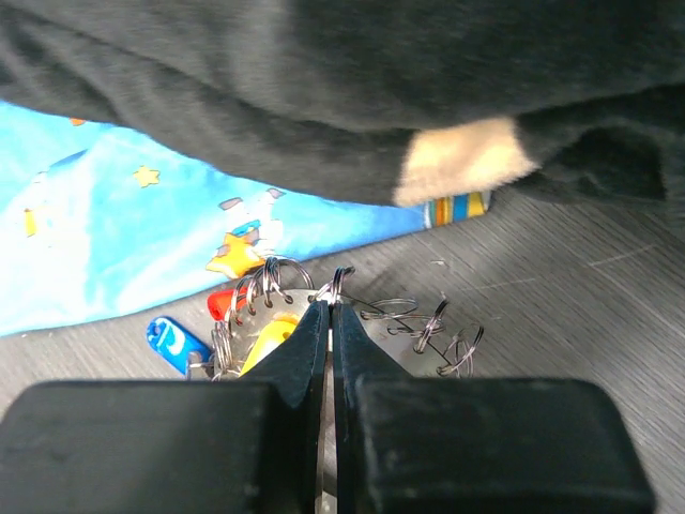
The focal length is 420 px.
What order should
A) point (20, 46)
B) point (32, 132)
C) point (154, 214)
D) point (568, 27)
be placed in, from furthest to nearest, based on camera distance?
point (32, 132) → point (154, 214) → point (20, 46) → point (568, 27)

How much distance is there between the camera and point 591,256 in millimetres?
196

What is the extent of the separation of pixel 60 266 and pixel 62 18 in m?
0.172

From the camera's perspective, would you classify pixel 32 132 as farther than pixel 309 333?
Yes

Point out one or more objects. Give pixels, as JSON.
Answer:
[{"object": "small wire rings", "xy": [431, 324]}]

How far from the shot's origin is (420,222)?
0.671 ft

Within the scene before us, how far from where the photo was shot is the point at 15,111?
0.292 meters

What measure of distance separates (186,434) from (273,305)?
0.605 feet

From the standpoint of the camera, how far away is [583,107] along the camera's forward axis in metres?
0.073

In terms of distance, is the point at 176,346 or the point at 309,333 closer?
the point at 309,333

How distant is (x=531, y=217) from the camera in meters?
0.203

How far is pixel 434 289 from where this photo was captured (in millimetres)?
214

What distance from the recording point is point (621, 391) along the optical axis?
0.625 feet

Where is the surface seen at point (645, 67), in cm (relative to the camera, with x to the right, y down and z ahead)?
(4.5, -2.8, 6.0)

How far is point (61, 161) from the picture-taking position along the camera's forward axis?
0.231 m

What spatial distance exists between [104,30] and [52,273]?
0.626ft

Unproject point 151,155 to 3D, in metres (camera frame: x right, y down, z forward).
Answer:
(-0.091, -0.052, 0.206)

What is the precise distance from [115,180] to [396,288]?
154 millimetres
